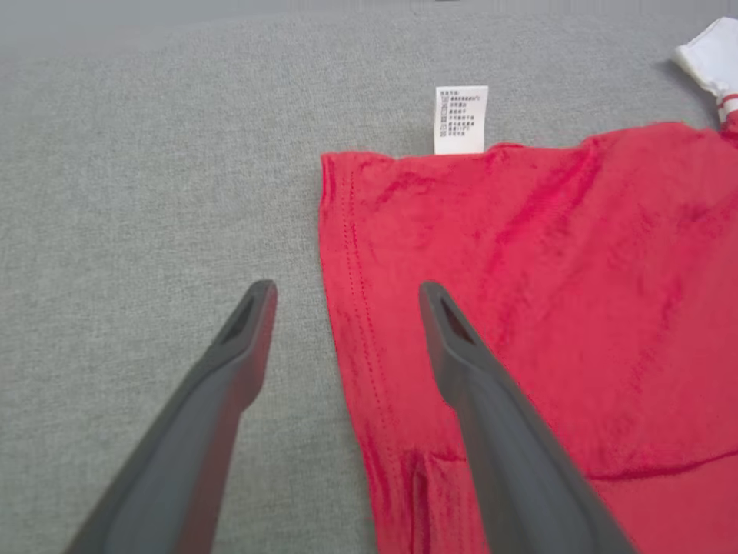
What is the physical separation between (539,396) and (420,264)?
0.07 metres

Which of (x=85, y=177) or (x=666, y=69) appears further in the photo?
(x=666, y=69)

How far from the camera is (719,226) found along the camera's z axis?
7.36 inches

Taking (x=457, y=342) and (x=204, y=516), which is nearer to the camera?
(x=204, y=516)

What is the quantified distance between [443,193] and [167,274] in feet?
0.45

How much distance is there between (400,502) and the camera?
0.14 m

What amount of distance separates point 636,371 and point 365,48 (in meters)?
0.24

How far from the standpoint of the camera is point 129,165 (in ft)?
0.64

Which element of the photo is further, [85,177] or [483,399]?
[85,177]

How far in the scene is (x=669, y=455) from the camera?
0.15 m

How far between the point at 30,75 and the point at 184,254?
193 millimetres

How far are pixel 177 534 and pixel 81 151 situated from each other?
22.4 centimetres

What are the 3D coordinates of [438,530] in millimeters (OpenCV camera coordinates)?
(24, 88, 132)

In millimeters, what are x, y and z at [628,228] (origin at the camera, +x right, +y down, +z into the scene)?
(126, -24, 183)

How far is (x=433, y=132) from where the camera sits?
18.8cm

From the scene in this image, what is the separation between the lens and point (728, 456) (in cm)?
15.5

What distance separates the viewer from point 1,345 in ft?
0.51

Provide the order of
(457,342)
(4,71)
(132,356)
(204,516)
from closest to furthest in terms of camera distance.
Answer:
(204,516)
(457,342)
(132,356)
(4,71)

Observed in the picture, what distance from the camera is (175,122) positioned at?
20.8 centimetres

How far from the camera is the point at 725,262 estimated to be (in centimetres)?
17.9

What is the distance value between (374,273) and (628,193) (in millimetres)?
134

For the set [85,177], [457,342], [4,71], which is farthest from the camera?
[4,71]

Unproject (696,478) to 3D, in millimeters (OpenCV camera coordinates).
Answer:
(132, 81, 151)
